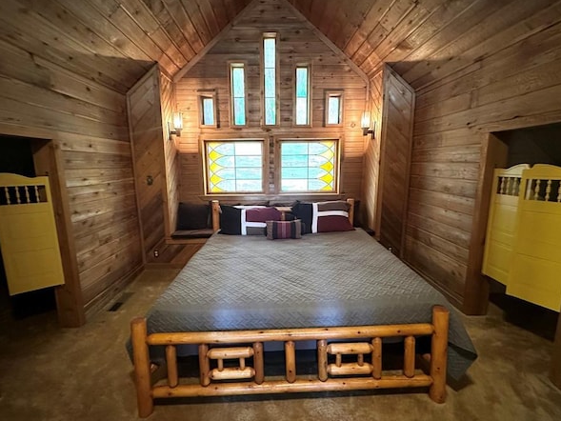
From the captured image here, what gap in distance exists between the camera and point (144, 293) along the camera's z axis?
2930 millimetres

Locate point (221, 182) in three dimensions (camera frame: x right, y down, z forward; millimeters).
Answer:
(-888, -424, 3920)

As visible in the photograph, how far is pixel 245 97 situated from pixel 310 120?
959 millimetres

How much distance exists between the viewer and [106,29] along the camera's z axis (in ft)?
7.02

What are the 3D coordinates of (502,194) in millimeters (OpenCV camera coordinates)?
(1856, -134, 2248)

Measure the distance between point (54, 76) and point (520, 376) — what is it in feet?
13.3

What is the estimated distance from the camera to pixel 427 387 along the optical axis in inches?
67.0

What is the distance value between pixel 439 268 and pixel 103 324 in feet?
11.1

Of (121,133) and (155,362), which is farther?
(121,133)

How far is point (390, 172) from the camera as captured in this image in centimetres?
347

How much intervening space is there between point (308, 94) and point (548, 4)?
244 cm

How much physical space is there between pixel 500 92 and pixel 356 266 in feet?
5.78

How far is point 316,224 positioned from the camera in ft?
10.8

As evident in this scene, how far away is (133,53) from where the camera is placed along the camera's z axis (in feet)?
8.80

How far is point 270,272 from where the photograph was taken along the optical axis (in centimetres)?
206

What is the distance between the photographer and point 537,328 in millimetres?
2356

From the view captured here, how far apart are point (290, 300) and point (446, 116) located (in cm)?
247

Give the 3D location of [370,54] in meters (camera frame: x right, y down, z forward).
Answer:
(1.09, -1.91, 3.23)

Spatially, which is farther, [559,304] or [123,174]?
[123,174]

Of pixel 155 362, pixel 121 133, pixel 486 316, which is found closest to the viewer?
pixel 155 362

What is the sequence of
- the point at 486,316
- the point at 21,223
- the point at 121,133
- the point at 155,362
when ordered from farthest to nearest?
the point at 121,133 → the point at 486,316 → the point at 21,223 → the point at 155,362

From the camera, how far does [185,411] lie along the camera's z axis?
1531 mm

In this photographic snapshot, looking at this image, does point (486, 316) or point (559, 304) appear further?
point (486, 316)
